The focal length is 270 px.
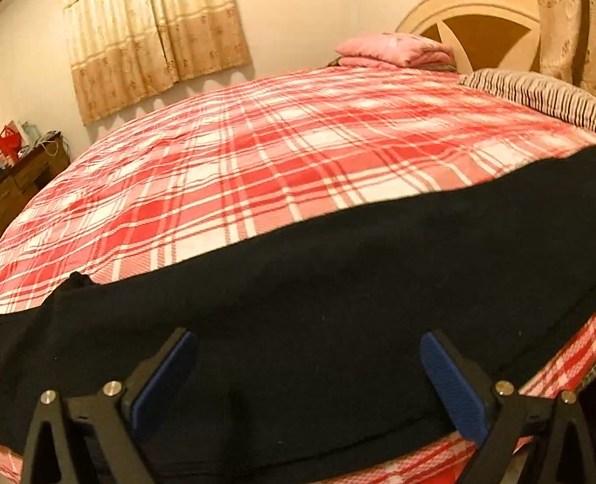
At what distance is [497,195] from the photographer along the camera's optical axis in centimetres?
18.0

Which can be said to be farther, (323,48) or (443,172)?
(323,48)

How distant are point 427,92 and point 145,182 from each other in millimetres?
664

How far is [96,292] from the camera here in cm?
16.1

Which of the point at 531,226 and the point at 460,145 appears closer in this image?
the point at 531,226

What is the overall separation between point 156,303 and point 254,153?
0.810ft

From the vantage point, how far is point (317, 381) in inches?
4.53

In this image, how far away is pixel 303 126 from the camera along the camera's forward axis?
15.63 inches

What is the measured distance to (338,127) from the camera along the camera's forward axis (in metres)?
0.375

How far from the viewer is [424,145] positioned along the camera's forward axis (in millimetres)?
288

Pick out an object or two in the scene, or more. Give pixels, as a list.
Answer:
- round headboard (478, 20)
- striped pillow (548, 99)
- dark dresser (12, 192)

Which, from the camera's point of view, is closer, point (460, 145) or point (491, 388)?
point (491, 388)

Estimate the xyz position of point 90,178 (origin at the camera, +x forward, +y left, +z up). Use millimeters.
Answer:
(456, 462, 146)

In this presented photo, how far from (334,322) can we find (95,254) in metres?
0.254

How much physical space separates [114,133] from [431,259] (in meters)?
1.335

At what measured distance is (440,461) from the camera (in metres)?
0.079

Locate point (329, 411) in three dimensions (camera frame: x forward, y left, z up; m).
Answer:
(0.104, -0.014, -0.077)

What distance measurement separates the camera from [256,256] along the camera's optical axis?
17.2 centimetres
